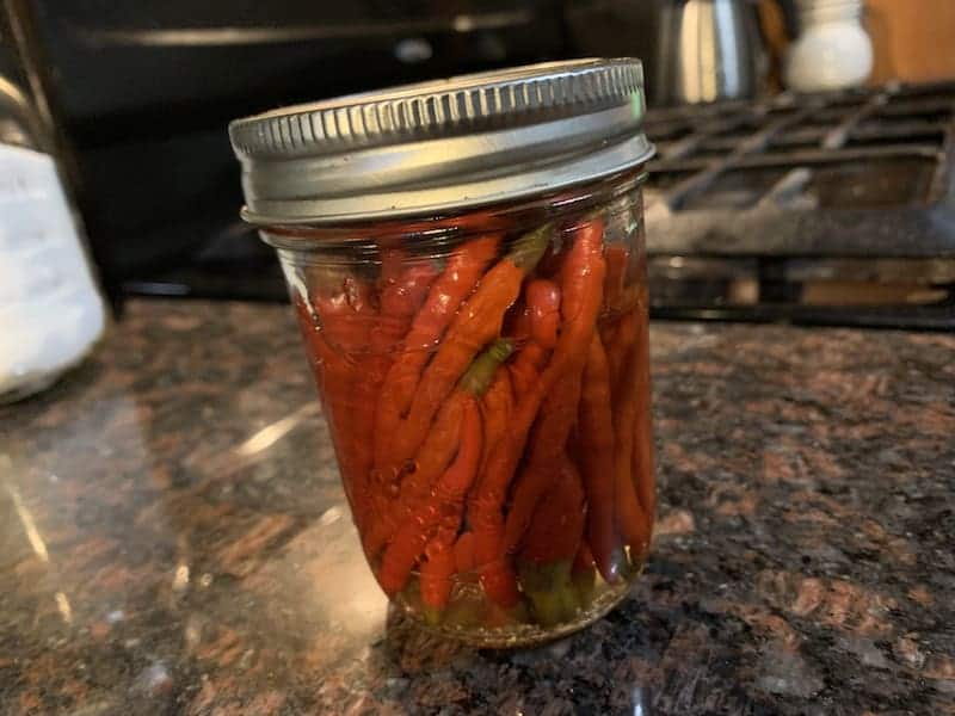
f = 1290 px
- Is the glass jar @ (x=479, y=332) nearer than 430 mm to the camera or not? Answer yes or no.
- yes
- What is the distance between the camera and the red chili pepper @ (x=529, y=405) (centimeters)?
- 23.1 cm
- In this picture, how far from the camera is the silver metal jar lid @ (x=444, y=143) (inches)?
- 8.4 in
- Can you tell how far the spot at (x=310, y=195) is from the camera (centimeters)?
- 22.4 cm
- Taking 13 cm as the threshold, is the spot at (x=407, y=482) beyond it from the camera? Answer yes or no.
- yes
